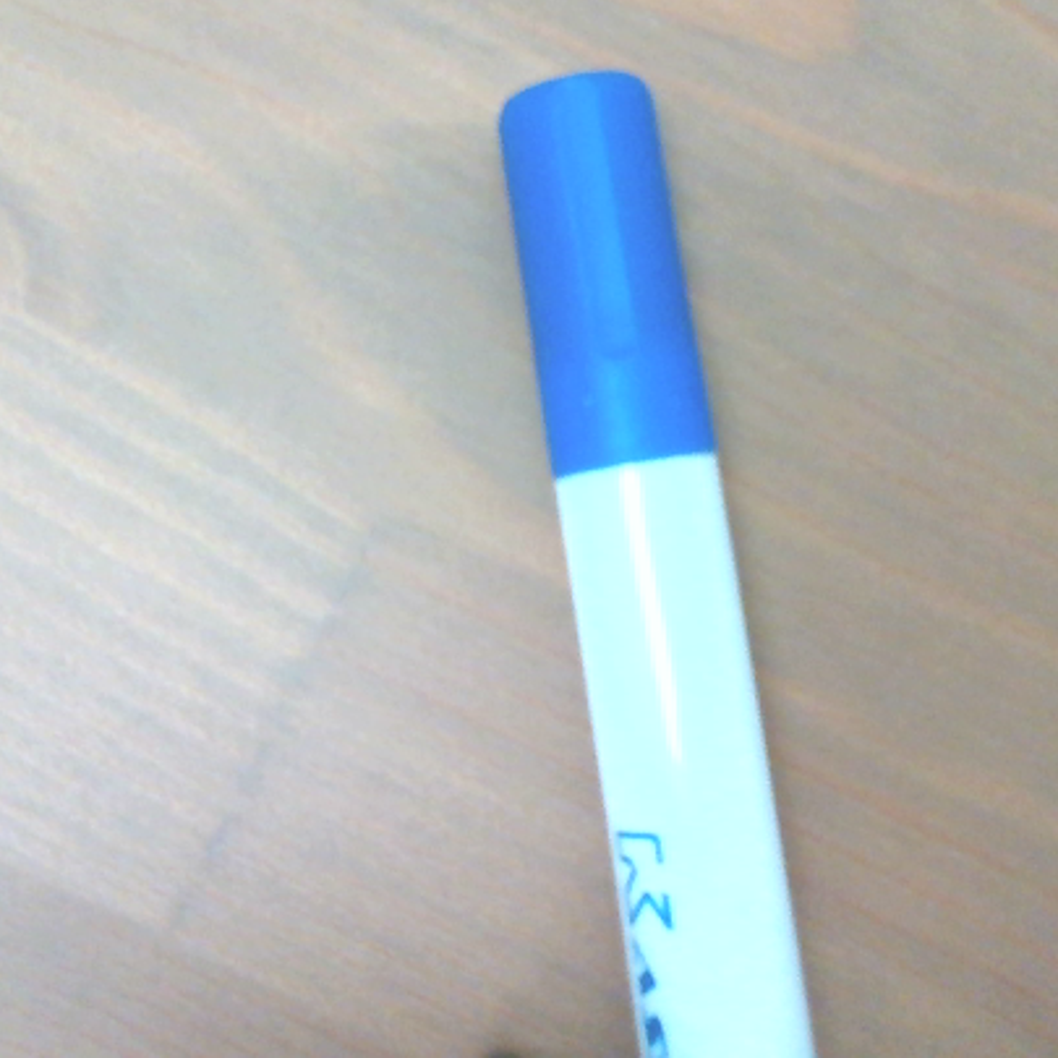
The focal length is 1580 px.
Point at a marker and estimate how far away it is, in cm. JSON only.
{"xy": [628, 416], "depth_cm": 13.7}
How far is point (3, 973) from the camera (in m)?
0.143
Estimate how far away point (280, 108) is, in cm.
15.3
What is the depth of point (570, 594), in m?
0.150
